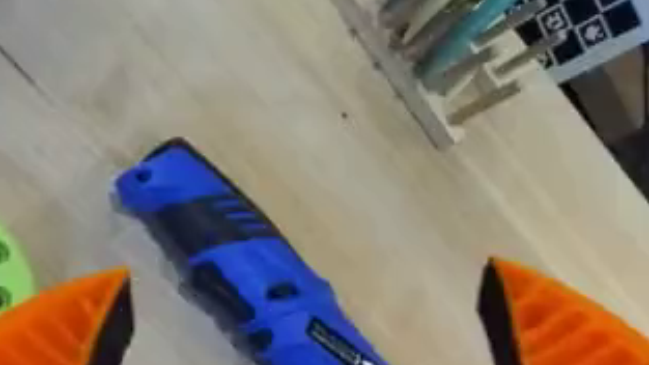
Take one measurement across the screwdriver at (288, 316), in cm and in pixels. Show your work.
True span ≈ 5.2 cm
Edges: (247, 355), (326, 282)
Span in the image = √((326 − 247)² + (355 − 282)²) = 108 px
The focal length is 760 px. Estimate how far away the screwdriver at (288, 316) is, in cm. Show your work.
Depth = focal length × true span ÷ span in the image = 760 × 5.2 ÷ 108 = 36.6 cm
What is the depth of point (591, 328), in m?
0.15
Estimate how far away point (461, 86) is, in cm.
50.4
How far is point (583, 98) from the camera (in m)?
2.14
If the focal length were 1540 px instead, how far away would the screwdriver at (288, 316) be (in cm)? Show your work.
Depth = focal length × true span ÷ span in the image = 1540 × 5.2 ÷ 108 = 74.1 cm
